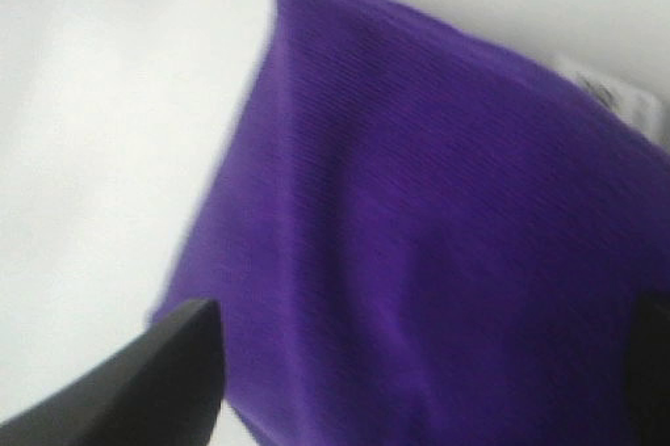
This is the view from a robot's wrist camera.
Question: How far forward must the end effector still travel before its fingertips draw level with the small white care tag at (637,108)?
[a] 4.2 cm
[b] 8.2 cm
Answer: b

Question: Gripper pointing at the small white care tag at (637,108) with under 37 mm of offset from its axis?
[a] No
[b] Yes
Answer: a

